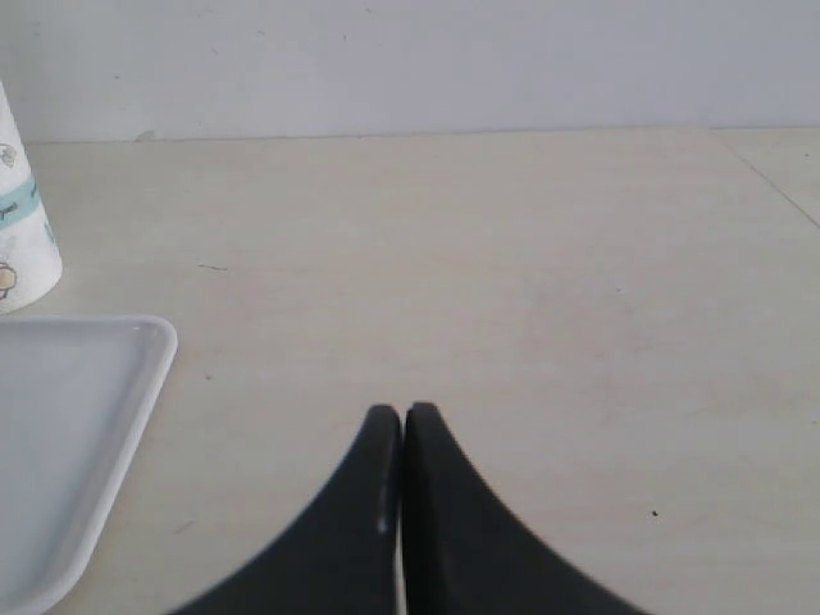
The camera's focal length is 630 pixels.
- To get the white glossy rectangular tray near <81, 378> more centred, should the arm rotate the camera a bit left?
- Yes.
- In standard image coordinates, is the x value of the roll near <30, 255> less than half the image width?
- Yes.
